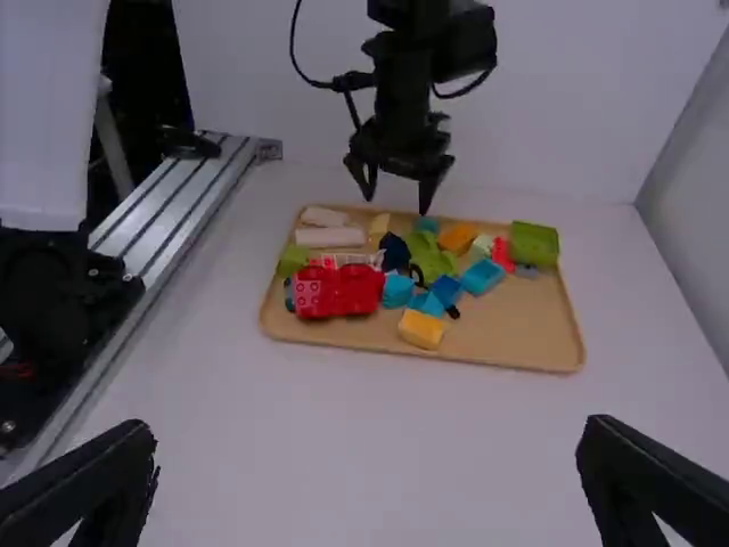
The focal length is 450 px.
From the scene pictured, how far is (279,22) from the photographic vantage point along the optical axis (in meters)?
0.66

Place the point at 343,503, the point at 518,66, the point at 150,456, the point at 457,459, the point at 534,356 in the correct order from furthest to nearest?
the point at 518,66 > the point at 534,356 > the point at 457,459 > the point at 343,503 > the point at 150,456

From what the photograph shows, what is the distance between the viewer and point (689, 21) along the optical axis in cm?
59.2

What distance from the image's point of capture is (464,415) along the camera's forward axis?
1.482 feet

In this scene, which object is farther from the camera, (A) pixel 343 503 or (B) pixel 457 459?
(B) pixel 457 459

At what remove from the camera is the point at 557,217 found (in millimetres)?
729

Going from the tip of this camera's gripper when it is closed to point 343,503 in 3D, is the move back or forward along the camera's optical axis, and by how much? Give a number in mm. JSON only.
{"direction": "forward", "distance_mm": 288}

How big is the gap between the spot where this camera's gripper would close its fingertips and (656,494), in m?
0.05

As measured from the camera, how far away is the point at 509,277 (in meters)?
0.61

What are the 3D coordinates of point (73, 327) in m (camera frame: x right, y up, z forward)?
(-0.259, -0.043, 0.393)

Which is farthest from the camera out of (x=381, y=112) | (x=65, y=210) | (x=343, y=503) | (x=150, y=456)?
(x=381, y=112)

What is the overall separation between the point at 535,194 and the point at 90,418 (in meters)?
0.72

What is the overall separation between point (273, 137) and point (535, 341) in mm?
554

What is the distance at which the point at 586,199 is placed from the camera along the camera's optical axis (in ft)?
2.55

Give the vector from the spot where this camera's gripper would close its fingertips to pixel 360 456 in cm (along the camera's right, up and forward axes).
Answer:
(-0.6, -13.0, 31.9)

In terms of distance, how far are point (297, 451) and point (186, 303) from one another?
23.9 cm

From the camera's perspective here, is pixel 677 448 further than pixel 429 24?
Yes

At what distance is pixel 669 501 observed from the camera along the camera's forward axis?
0.221 feet

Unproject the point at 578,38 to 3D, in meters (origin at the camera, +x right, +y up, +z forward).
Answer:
(0.298, 0.338, 0.622)

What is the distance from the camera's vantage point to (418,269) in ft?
1.88

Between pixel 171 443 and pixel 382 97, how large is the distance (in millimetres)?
393

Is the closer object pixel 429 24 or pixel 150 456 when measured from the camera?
pixel 150 456

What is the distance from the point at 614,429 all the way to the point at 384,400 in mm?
389

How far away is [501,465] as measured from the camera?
41.5 centimetres

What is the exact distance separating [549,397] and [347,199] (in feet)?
1.39

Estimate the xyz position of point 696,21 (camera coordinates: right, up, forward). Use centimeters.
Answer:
(44.1, 34.4, 59.1)

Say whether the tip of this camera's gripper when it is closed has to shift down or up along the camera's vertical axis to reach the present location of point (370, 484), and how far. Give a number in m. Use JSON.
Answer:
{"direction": "down", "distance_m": 0.148}
